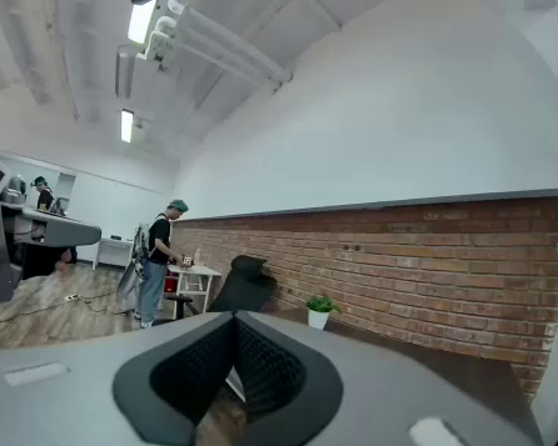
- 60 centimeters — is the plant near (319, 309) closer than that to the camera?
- Nope.
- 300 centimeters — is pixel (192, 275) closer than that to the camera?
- Yep.
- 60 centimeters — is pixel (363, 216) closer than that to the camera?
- Nope.
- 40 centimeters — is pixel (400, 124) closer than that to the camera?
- Nope.
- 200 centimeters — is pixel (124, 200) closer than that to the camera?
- Nope.
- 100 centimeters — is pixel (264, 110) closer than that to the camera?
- Nope.
